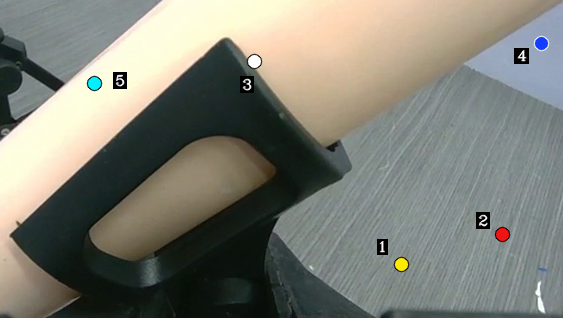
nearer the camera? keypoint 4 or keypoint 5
Keypoint 5.
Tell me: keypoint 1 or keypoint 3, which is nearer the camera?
Keypoint 3.
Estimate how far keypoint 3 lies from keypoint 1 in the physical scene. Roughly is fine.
30 centimetres.
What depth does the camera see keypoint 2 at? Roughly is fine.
39 centimetres.
